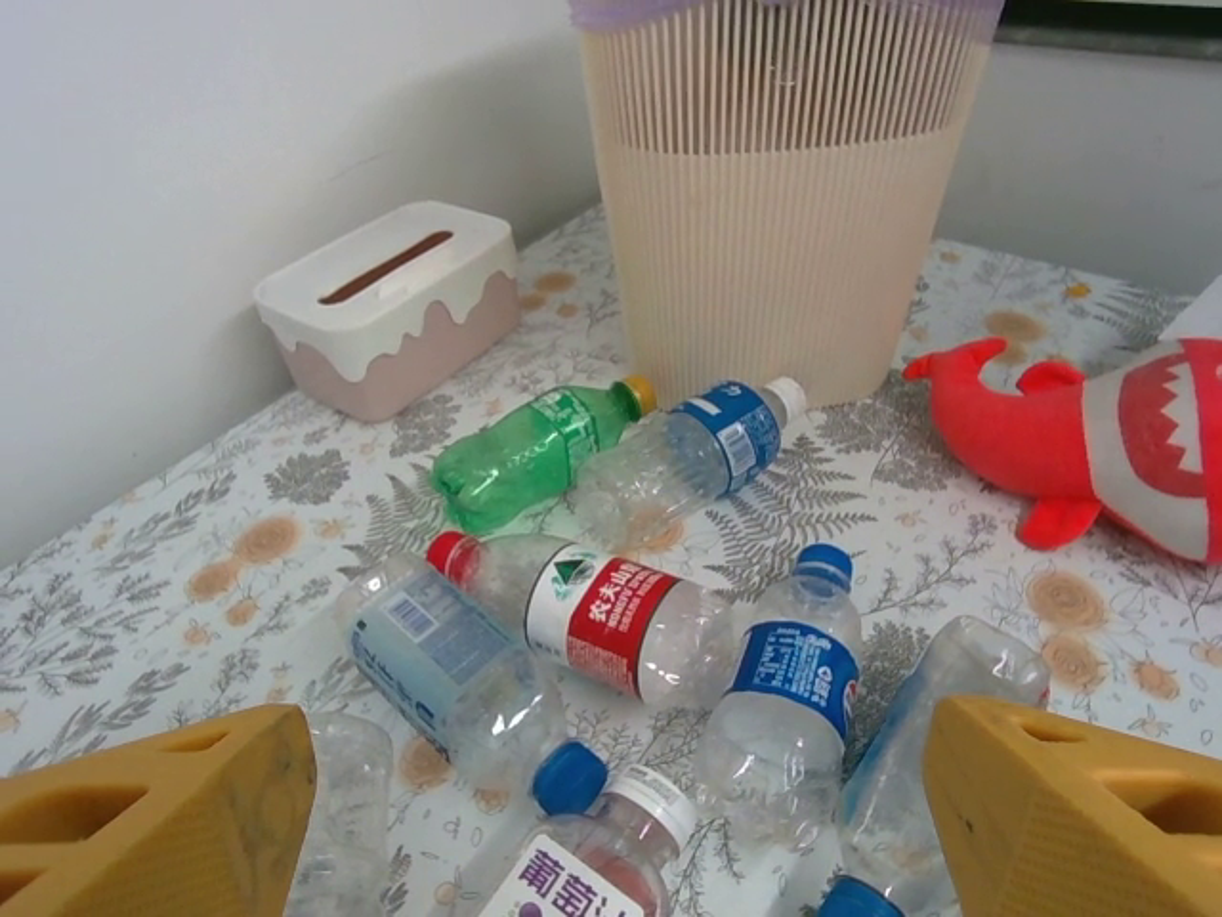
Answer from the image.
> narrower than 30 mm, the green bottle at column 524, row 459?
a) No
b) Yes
a
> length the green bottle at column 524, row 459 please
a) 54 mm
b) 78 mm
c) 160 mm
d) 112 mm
c
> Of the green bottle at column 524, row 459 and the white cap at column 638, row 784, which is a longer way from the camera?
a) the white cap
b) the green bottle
b
